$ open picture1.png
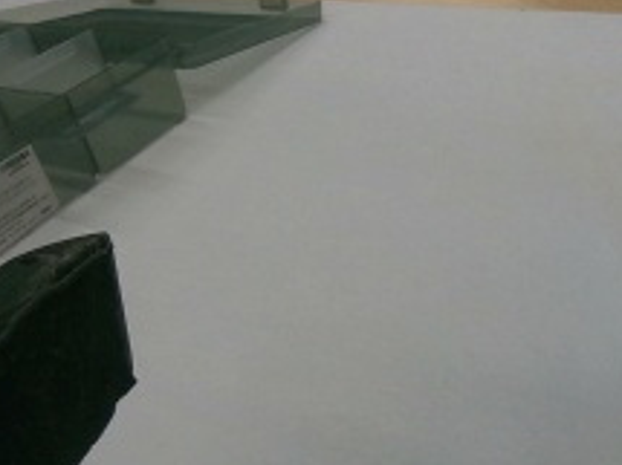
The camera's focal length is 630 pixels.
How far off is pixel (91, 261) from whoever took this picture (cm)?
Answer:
about 8.4 centimetres
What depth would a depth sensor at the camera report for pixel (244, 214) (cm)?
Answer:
about 25.2 centimetres
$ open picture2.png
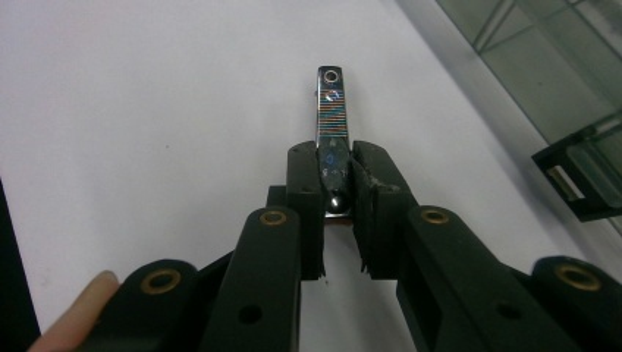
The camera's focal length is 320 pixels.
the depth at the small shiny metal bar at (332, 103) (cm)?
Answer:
about 10.7 centimetres
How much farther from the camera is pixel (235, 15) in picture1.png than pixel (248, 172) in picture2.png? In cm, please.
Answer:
31.4 centimetres
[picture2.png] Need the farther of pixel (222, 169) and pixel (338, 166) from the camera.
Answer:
pixel (222, 169)
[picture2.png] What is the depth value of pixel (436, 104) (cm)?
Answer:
about 12.4 centimetres
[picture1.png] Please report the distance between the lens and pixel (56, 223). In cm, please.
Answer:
about 27.1 centimetres
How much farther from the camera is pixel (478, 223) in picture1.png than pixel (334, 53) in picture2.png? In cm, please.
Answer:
8.5 centimetres
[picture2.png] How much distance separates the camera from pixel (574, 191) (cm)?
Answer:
about 10.2 centimetres
